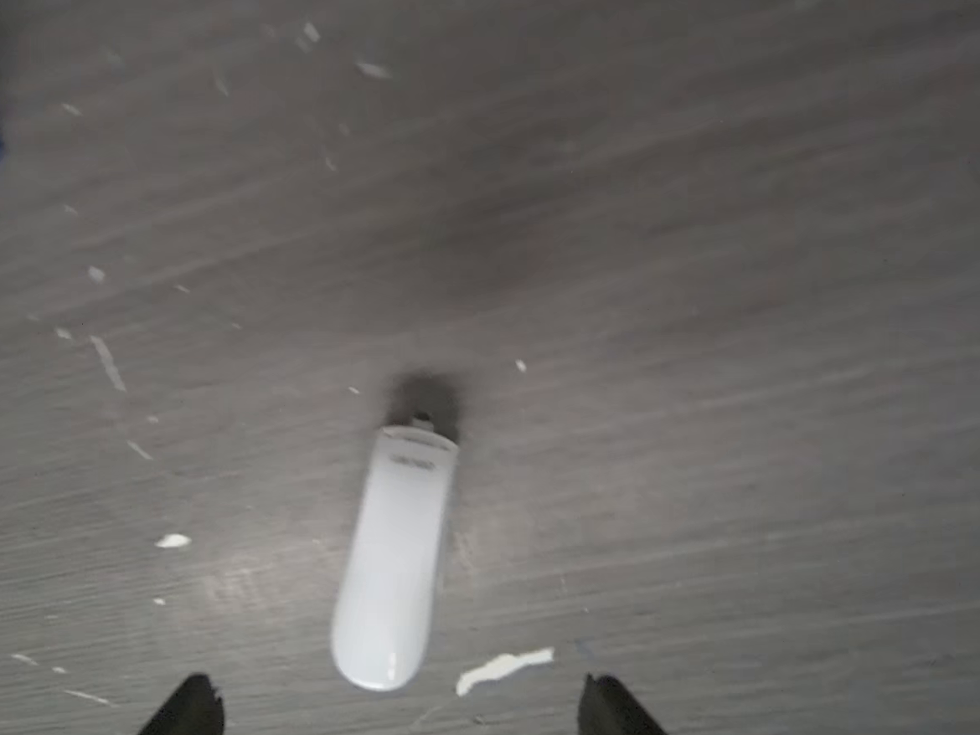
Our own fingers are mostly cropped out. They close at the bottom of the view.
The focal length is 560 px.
The z-distance from the camera to the small white stapler is 14.0 centimetres.
The side offset from the fingertips to the small white stapler works out to 0.6 centimetres to the left.
